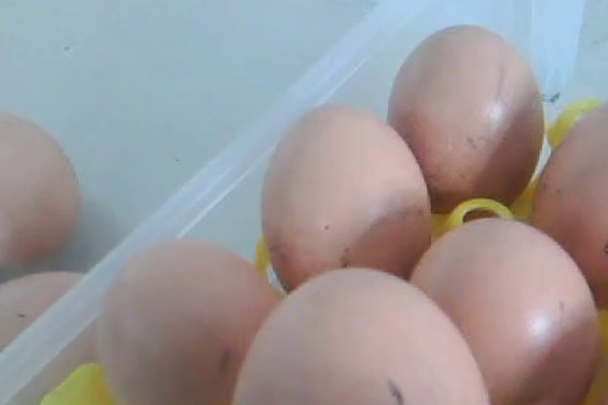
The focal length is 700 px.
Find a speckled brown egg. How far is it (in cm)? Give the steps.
Location: (465, 109)
Edges: (431, 36), (512, 200)
Span in the image = √((512 - 431)² + (200 - 36)²) = 183 px
Actual span ≈ 4.8 cm
Distance from the camera = focal length · actual span / span in the image = 700 · 4.8 / 183 = 18.4 cm
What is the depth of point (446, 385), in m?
0.100
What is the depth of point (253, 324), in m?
0.148
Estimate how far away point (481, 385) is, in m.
0.108
